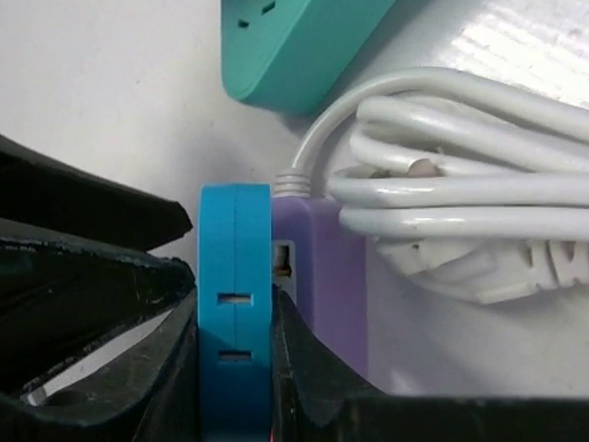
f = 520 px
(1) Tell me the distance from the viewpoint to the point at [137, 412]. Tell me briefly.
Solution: In camera coordinates, the point at [137, 412] has a depth of 6.9 centimeters.
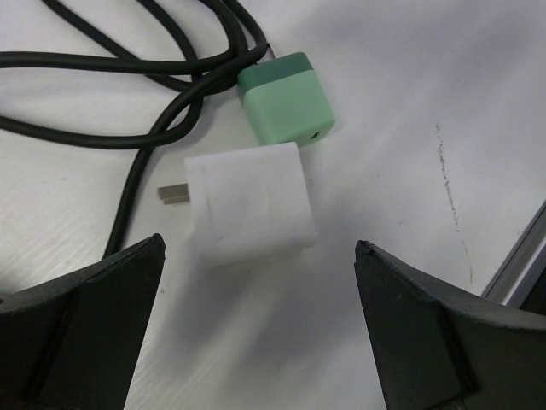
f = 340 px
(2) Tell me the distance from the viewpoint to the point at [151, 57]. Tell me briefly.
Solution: In camera coordinates, the point at [151, 57] has a depth of 19.5 centimeters.
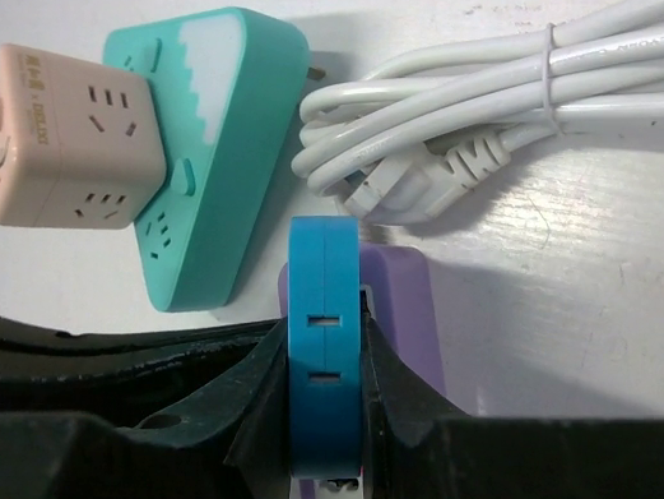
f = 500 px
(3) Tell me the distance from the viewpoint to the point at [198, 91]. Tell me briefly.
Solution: In camera coordinates, the point at [198, 91] has a depth of 17.3 centimeters.
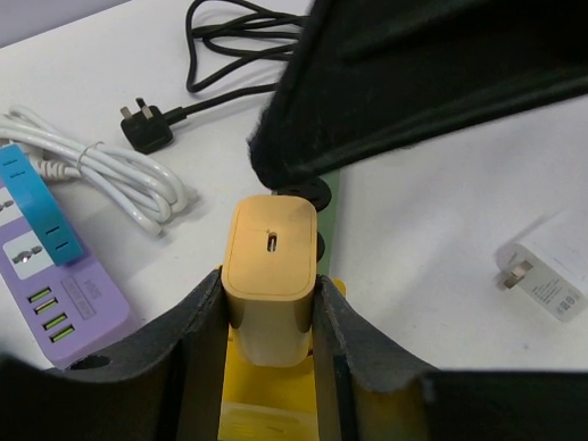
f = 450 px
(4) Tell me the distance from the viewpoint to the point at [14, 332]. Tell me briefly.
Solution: In camera coordinates, the point at [14, 332] has a depth of 26.5 centimeters.
